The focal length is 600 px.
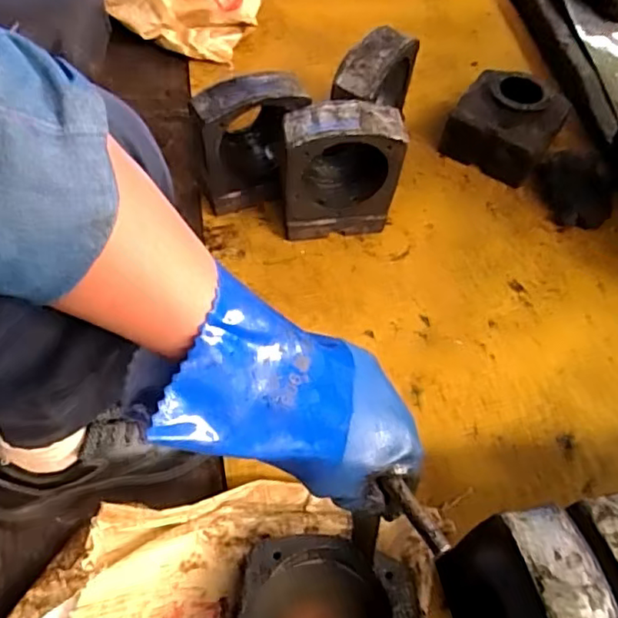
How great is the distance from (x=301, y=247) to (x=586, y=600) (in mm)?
571

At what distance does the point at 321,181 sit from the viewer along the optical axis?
2.880 ft

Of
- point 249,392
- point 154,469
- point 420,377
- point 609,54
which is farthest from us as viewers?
point 609,54

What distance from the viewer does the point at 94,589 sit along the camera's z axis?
58.2 cm

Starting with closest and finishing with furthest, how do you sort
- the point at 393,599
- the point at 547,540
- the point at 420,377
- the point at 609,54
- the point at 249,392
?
1. the point at 249,392
2. the point at 547,540
3. the point at 393,599
4. the point at 420,377
5. the point at 609,54

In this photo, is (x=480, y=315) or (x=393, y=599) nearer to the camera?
(x=393, y=599)

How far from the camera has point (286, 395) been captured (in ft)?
1.052

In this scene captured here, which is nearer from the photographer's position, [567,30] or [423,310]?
[423,310]

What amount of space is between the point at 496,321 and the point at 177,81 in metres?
0.714

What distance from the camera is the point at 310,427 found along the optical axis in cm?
33.2

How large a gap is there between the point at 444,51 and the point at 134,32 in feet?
1.910

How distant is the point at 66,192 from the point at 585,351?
73.9cm

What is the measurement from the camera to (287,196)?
2.683ft

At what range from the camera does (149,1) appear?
42.03 inches

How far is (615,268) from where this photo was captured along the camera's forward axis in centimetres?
87.4

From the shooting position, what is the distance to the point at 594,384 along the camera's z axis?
77.3 cm

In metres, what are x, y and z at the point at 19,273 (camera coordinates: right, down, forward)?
(-0.117, -0.014, 0.243)

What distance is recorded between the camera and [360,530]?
58.0 cm

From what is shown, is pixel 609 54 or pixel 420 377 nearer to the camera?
pixel 420 377

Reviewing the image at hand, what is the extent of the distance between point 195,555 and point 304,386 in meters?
0.371

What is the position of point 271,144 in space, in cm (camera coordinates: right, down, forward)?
(-5.6, -24.8, 91.1)

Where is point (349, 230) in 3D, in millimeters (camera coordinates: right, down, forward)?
(59, -115, 888)

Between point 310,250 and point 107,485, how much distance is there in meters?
0.421
